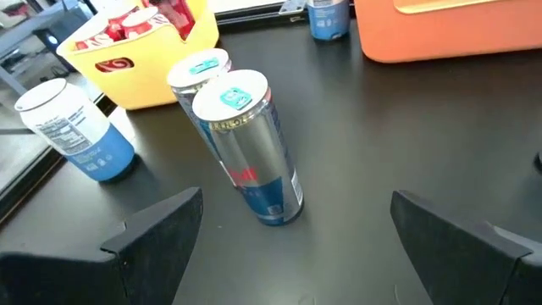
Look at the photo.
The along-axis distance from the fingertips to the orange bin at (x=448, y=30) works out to 25 cm.
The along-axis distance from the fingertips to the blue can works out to 20 cm.
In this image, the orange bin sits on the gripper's right.
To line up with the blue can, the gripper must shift left.
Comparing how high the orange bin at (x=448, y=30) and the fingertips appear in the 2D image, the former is higher.
